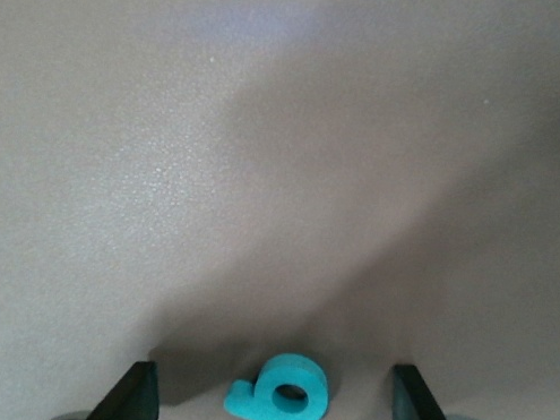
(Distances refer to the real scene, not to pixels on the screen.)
As the crow flies, the spot at pixel (x=403, y=358) to the spot at pixel (x=63, y=399) is 12 cm.
From the spot at pixel (x=390, y=119) to the spot at pixel (x=440, y=349) it is 8 cm.
The range from the camera to the spot at pixel (x=63, y=399) is 16 cm.
In this photo, of the spot at pixel (x=29, y=331) and the spot at pixel (x=390, y=119), the more distant one is the spot at pixel (x=29, y=331).
